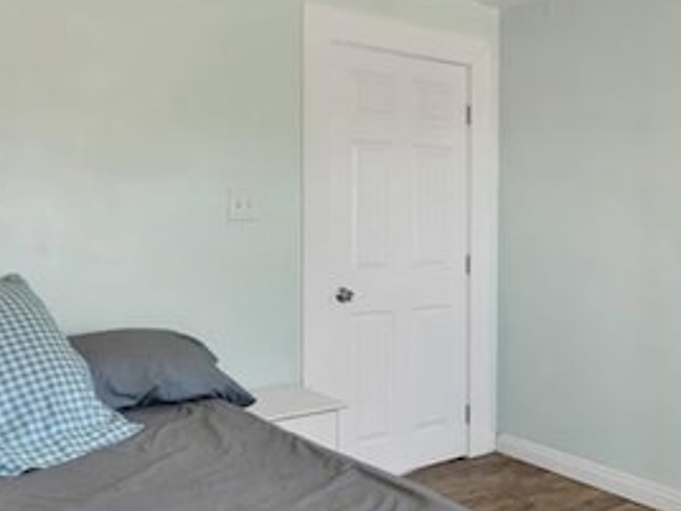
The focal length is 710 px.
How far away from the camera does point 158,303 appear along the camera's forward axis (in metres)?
2.72

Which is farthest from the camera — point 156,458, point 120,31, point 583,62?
point 583,62

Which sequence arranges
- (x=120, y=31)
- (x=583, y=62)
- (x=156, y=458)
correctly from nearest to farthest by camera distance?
(x=156, y=458), (x=120, y=31), (x=583, y=62)

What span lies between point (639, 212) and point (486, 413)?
4.30 feet

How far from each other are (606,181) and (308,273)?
1.35 meters

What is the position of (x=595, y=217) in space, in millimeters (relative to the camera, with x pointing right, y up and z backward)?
(1145, 174, -3090)

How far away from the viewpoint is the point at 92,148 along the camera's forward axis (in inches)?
100

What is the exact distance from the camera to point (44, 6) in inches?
96.2

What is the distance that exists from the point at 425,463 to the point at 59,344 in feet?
6.60

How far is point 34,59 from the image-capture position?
2431 mm

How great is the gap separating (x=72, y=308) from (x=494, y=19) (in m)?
2.38

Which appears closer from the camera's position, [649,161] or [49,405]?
[49,405]

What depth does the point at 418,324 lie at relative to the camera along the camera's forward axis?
3387 mm

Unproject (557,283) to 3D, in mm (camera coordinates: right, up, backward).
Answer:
(1032, -126, -3293)

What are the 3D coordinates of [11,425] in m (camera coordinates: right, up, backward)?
(-0.76, -0.39, -1.76)

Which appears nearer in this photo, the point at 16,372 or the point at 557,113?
the point at 16,372

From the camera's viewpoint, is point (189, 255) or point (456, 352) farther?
point (456, 352)

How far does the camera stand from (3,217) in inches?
94.8

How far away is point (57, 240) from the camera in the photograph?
2500 mm

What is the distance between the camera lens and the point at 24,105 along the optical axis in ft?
7.95

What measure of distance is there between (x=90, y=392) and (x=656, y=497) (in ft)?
7.38

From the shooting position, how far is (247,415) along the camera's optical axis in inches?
83.1

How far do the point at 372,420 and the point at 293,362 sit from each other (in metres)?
0.50
